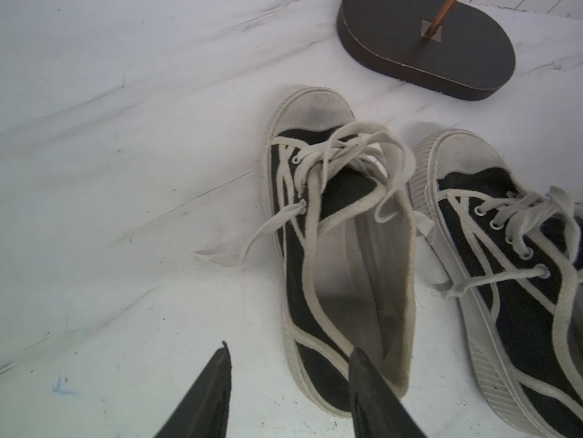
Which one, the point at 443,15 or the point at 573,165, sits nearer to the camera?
the point at 443,15

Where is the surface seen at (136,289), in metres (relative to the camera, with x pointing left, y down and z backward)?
(0.120, 0.052, -0.186)

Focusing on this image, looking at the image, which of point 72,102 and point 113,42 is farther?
point 113,42

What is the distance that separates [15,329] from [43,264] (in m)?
0.043

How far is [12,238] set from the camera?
0.586 feet

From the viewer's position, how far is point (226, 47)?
252 millimetres

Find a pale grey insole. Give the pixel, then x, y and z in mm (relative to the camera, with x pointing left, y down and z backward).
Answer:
[345, 265], at (-42, 34, -193)

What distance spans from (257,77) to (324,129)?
102 mm

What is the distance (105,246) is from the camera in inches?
7.44

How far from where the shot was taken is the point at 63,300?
176 millimetres

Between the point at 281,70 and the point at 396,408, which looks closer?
the point at 396,408

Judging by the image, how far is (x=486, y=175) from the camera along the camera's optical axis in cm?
23.7

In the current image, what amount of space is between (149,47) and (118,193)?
143mm

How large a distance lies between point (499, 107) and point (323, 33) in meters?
0.223

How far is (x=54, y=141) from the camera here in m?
0.200

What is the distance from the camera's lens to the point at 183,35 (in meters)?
0.246

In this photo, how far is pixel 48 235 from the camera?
0.601 ft

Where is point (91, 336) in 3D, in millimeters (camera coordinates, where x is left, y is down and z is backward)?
(147, 81, -174)
